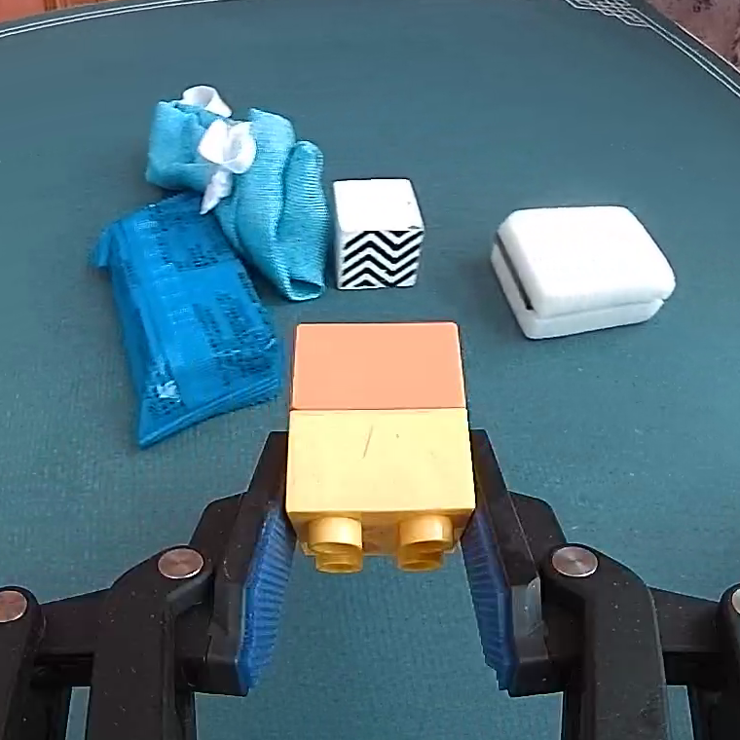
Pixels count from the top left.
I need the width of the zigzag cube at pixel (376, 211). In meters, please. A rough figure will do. approx. 0.03 m
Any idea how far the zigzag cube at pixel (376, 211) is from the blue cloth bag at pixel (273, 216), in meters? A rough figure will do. approx. 0.04 m
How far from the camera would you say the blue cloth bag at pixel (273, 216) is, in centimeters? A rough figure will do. approx. 20 cm
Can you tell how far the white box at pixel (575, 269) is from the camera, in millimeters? approx. 207 mm
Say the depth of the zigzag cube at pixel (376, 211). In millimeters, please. approx. 216 mm
